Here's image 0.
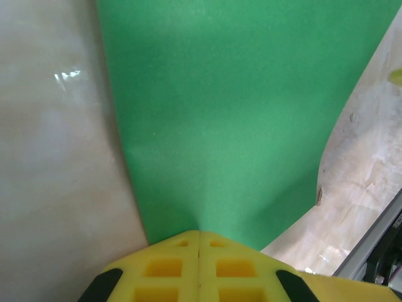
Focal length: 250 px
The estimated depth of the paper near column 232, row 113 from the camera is 9.0 centimeters.
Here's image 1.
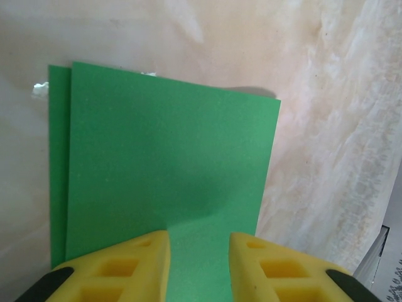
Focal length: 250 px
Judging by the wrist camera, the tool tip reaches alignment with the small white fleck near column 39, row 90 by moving up.
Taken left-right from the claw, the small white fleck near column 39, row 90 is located 3.6 centimeters left.
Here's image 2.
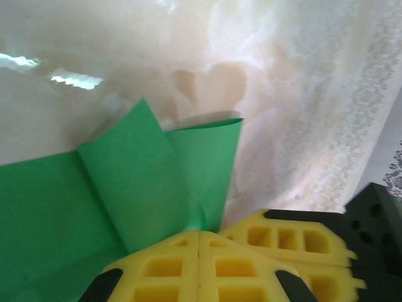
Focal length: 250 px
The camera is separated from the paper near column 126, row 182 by 6.8 centimeters.
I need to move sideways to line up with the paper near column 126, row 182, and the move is 2.0 centimeters left.
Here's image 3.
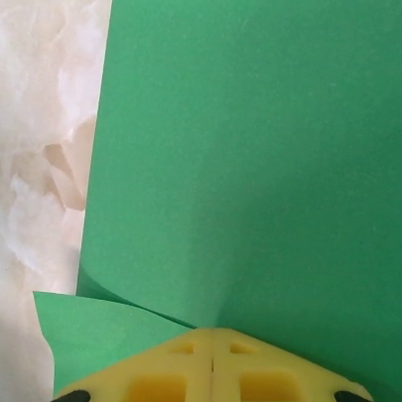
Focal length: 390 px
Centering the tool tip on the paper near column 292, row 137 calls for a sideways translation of 1.5 centimeters right.
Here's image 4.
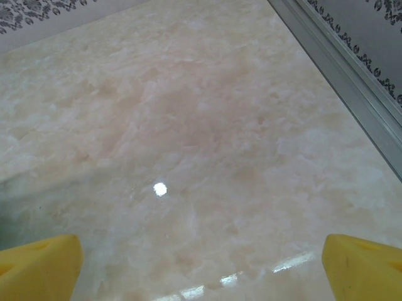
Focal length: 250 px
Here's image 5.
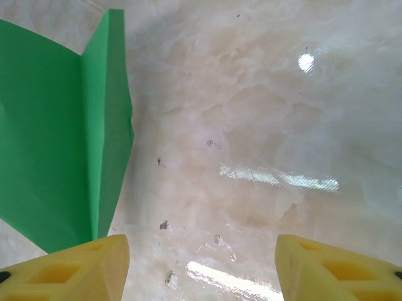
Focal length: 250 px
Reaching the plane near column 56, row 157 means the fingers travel 9.0 centimeters left, 0.4 centimeters up and 6.8 centimeters forward.
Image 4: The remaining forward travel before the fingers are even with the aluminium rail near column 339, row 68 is 34.4 centimeters.
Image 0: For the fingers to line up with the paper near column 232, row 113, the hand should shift 1.2 centimeters right.
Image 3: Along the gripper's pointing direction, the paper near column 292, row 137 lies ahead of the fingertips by 0.7 centimeters.
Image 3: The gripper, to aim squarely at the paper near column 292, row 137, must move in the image up.
